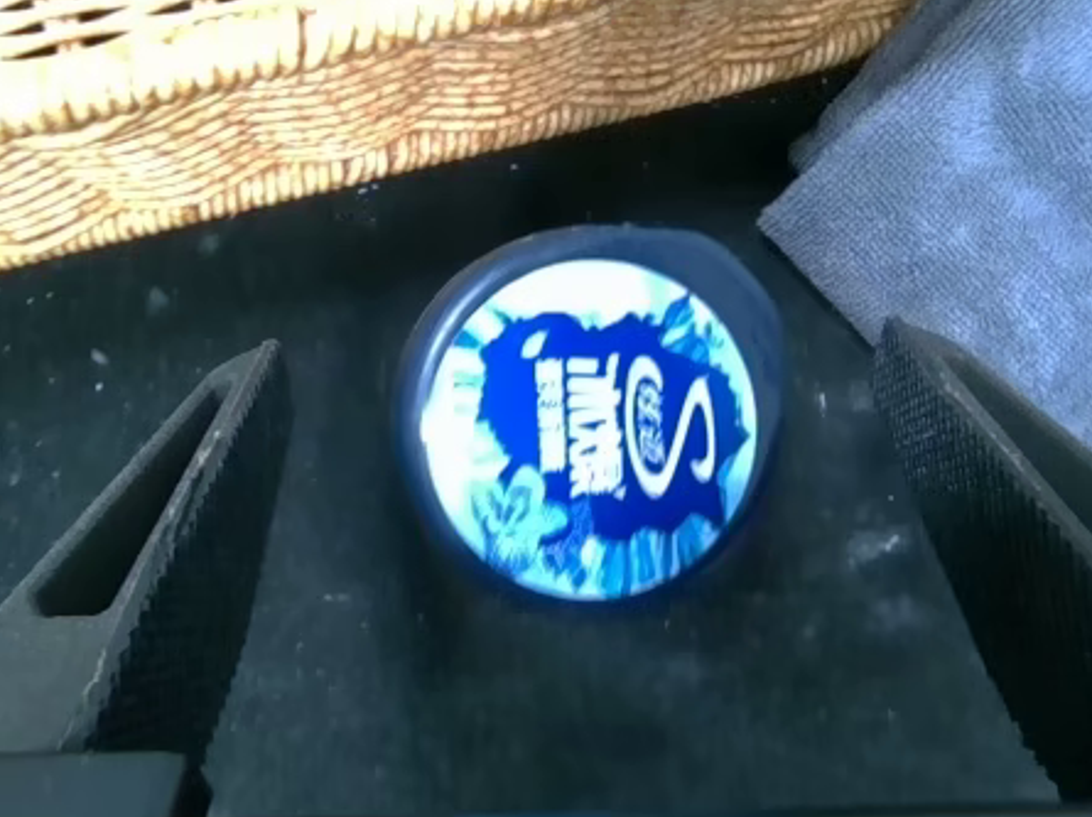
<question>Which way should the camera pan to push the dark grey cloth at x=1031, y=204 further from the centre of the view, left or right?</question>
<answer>left</answer>
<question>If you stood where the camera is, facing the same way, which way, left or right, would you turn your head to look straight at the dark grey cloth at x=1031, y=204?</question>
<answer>right</answer>
